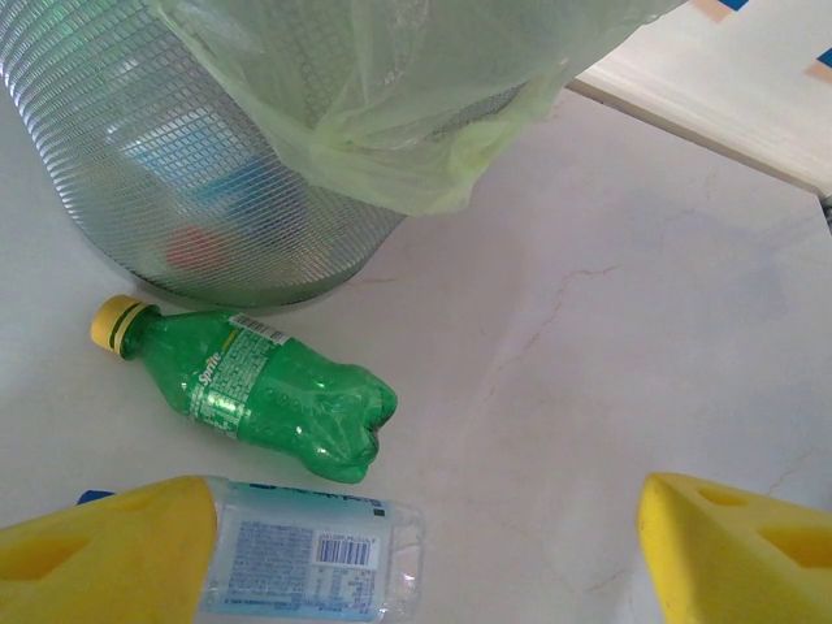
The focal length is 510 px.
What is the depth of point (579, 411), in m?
0.400
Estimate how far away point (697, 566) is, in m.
0.075
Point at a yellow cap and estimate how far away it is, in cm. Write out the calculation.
Pixel: (113, 317)
Edges: (101, 346), (128, 297)
Span in pixels = √((128 − 101)² + (346 − 297)²) = 56 px
Actual span ≈ 2.8 cm
Depth = focal length × actual span / span in pixels = 510 × 2.8 / 56 = 25.5 cm
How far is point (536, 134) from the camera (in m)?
0.509
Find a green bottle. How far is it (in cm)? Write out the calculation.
Pixel: (232, 373)
Edges: (98, 313), (377, 438)
Span in pixels = √((377 − 98)² + (438 − 313)²) = 306 px
Actual span ≈ 15.8 cm
Depth = focal length × actual span / span in pixels = 510 × 15.8 / 306 = 26.3 cm
